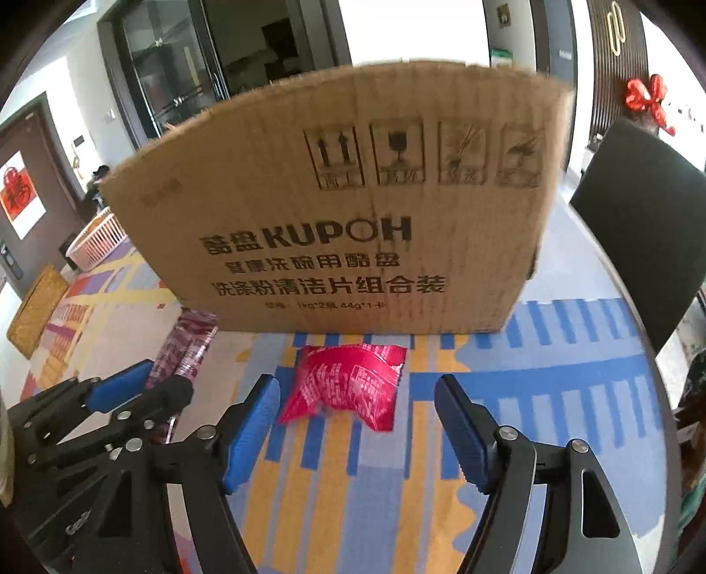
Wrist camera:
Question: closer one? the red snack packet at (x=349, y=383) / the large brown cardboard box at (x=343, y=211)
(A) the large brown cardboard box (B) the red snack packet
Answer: (A)

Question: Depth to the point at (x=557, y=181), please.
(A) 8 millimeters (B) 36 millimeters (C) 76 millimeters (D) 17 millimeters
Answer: (C)

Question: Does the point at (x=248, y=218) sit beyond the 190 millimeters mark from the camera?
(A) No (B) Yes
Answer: (A)

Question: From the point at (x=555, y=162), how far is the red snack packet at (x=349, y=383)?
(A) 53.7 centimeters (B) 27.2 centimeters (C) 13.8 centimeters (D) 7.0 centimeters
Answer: (C)

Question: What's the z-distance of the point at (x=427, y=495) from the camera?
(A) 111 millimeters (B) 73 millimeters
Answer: (A)

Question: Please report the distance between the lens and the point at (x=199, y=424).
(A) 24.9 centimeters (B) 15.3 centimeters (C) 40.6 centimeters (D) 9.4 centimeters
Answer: (B)

